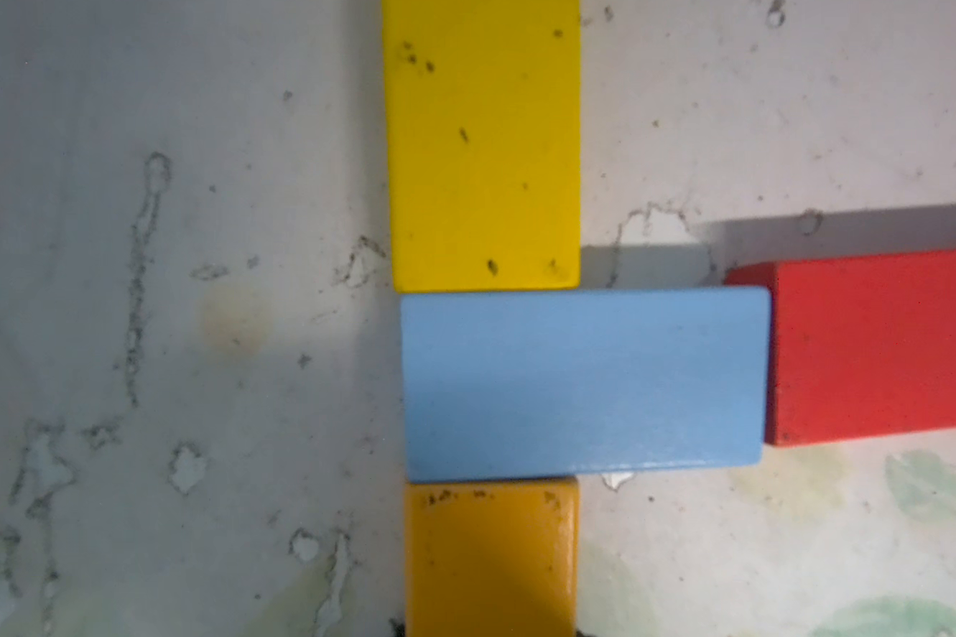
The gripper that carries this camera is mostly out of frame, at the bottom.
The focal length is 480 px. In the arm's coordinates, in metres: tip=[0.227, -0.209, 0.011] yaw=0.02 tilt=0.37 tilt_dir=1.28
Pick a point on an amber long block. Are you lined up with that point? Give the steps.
Amber long block: pixel (490, 559)
Where the gripper would land: (491, 634)
Offset right in the image ≈ -0.003 m
Offset up in the image ≈ 0.023 m
Image right, in the arm's axes = (cos(yaw), sin(yaw)) = (cos(0.02), sin(0.02)) = (1.000, 0.020)
Image up, in the arm's axes = (-sin(yaw), cos(yaw)) = (-0.020, 1.000)
Move = offset right × image right + offset up × image up = -0.003 × (1.000, 0.020) + 0.023 × (-0.020, 1.000) = (-0.003, 0.023) m
Goal = tip + move = (0.227, -0.209) + (-0.003, 0.023) = (0.224, -0.186) m
Distance to move = √((-0.003)² + 0.023²) = 0.023 m
Lined up (within 0.02 m)? 0.023 ≥ 0.02, so no
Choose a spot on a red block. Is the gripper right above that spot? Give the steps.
Red block: pixel (931, 338)
Where the gripper would land: (491, 634)
Offset right in the image ≈ 0.072 m
Offset up in the image ≈ 0.056 m
Image right, in the arm's axes = (cos(yaw), sin(yaw)) = (cos(0.02), sin(0.02)) = (1.000, 0.020)
Image up, in the arm's axes = (-sin(yaw), cos(yaw)) = (-0.020, 1.000)
Move = offset right × image right + offset up × image up = 0.072 × (1.000, 0.020) + 0.056 × (-0.020, 1.000) = (0.071, 0.057) m
Goal = tip + move = (0.227, -0.209) + (0.071, 0.057) = (0.298, -0.152) m
Distance to move = √(0.071² + 0.057²) = 0.091 m
Lined up (within 0.02 m)? 0.091 ≥ 0.02, so no
